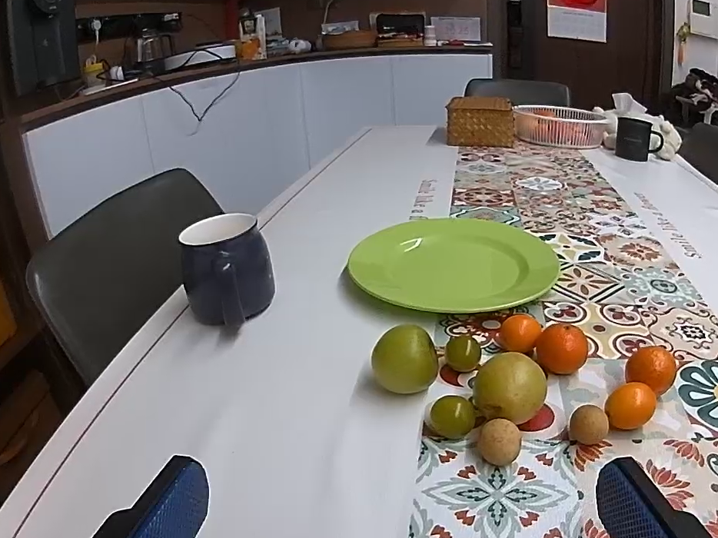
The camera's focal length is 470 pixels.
camera-to-big yellow-green fruit at <405, 357> distance:
319 mm
width (the big yellow-green fruit at <405, 357>):
45 mm
the dark mug at <225, 260> depth (from camera):
389 mm
the green plate depth:
503 mm
the green plate at <443, 267> / the big yellow-green fruit at <405, 357> distance:
207 mm
